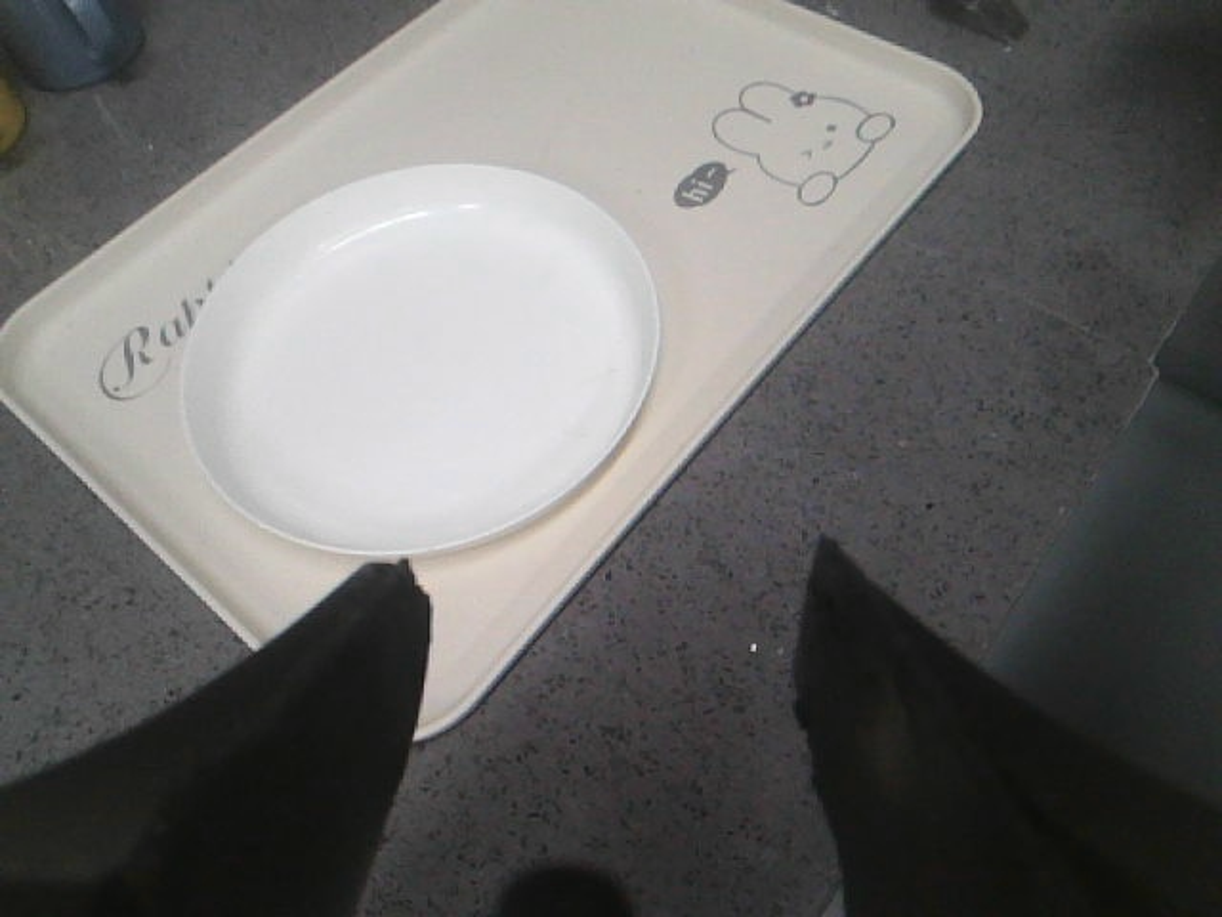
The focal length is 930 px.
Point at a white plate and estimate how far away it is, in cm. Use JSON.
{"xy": [422, 358], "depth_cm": 37.7}
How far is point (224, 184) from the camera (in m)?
0.439
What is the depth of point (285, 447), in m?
0.358
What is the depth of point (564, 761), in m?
0.293
